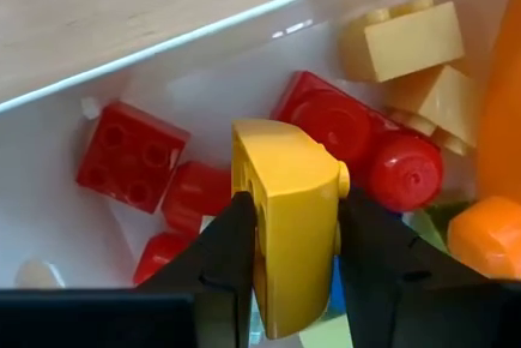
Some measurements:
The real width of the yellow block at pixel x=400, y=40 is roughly 0.023 meters.
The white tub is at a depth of 0.109 meters.
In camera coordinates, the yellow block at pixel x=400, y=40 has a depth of 0.129 meters.
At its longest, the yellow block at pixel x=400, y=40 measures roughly 0.044 meters.
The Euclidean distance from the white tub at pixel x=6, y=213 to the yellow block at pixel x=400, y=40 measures 0.132 meters.
